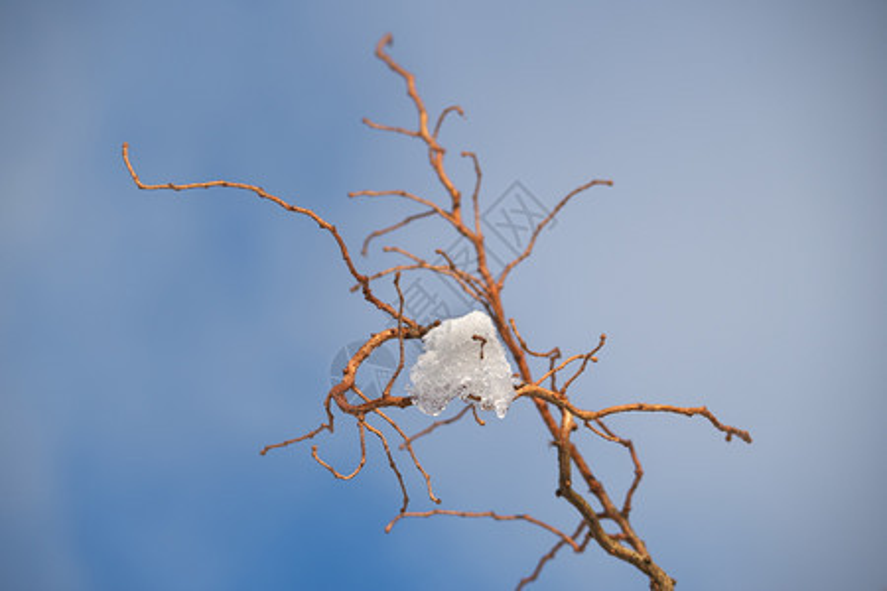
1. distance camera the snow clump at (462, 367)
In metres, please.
0.279 metres
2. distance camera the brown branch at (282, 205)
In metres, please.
0.286 metres
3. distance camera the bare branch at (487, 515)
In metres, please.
0.293 metres
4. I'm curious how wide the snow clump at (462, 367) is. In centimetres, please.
3.5 centimetres
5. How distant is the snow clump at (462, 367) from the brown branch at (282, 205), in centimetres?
8.4 centimetres
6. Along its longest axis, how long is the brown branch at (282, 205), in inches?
4.8 inches
